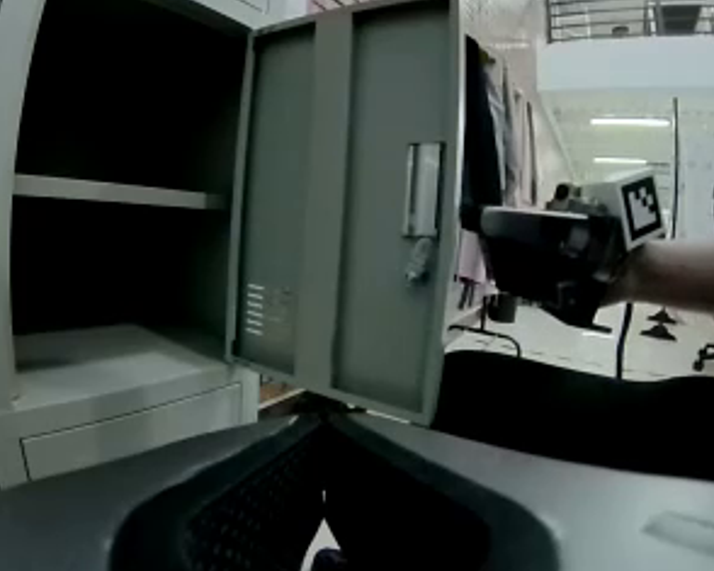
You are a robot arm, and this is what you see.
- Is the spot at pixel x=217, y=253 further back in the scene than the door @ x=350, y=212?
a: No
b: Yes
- b
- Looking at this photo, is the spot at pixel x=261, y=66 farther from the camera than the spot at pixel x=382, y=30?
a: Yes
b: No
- a
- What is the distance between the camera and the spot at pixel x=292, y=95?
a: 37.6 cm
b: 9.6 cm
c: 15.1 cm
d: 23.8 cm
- a
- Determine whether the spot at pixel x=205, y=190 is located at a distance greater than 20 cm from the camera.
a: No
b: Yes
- b
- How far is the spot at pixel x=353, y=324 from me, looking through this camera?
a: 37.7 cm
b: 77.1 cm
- a
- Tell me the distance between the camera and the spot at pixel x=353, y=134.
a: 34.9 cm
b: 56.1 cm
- a
